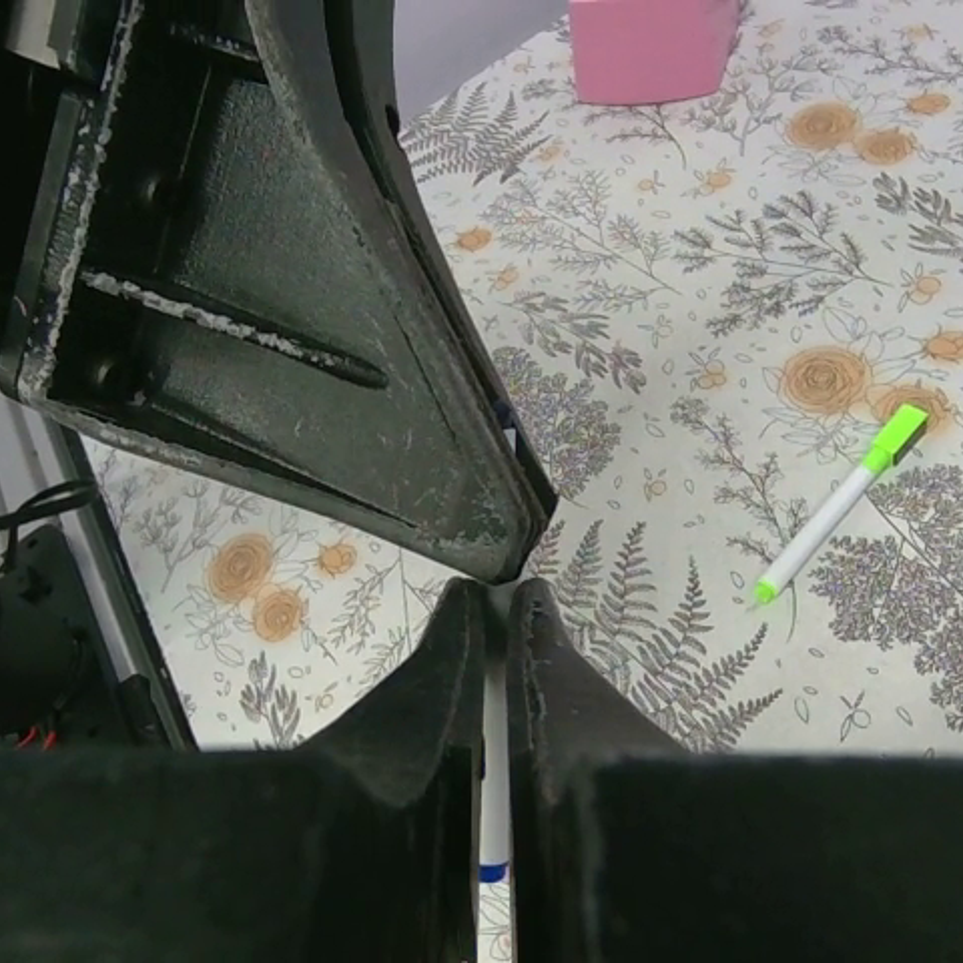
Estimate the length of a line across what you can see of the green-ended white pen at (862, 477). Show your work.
Actual size ≈ 10.8 cm
Opposite edges: (758, 603), (920, 409)
Size in the image = √((920 − 758)² + (603 − 409)²) = 253 px
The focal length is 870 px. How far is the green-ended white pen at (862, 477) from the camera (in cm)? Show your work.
Distance = focal length × actual size ÷ size in the image = 870 × 10.8 ÷ 253 = 37.1 cm
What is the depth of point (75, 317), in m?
0.132
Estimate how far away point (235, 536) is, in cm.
46.2
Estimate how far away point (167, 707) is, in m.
0.418
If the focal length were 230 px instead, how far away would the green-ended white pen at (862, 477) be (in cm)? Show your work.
Distance = focal length × actual size ÷ size in the image = 230 × 10.8 ÷ 253 = 9.8 cm
